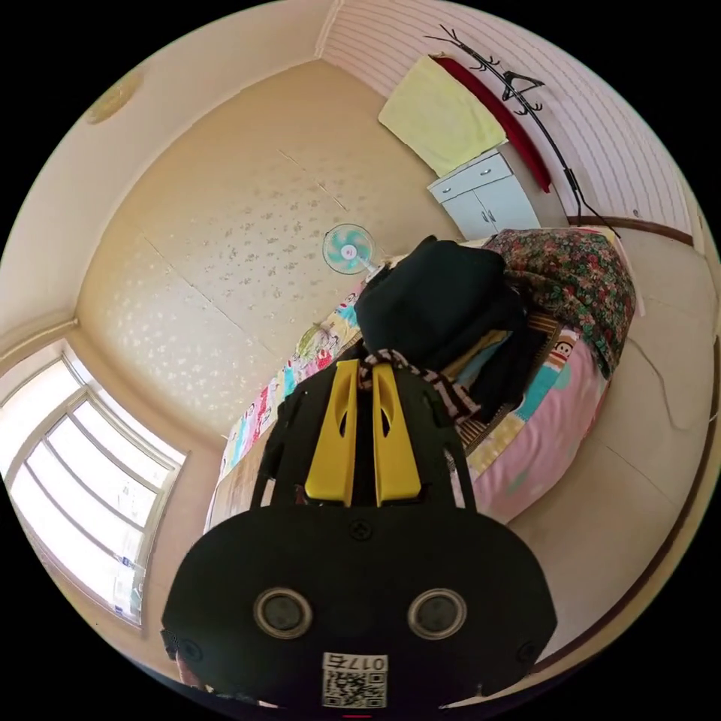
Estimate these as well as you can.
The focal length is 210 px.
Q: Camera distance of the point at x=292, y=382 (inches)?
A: 61.3 inches
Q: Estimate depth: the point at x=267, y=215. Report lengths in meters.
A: 1.447 meters
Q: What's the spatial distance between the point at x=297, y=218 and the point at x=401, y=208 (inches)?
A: 39.0 inches
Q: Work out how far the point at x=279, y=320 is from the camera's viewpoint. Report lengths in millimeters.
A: 1887 millimeters
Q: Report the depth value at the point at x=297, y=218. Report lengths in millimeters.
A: 1526 millimeters
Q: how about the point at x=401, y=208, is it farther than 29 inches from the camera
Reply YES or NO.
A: YES
